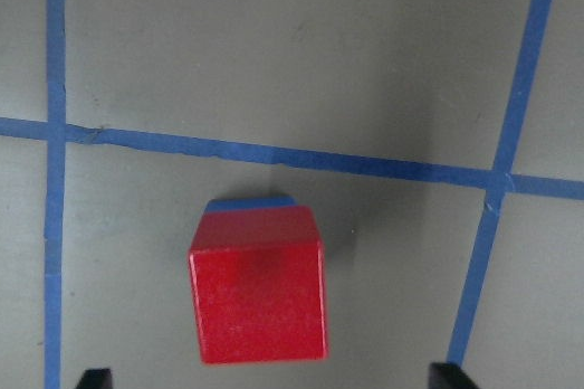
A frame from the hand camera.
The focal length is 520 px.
width across the red block = 1.9 in
lens-to-red block distance = 7.6 in
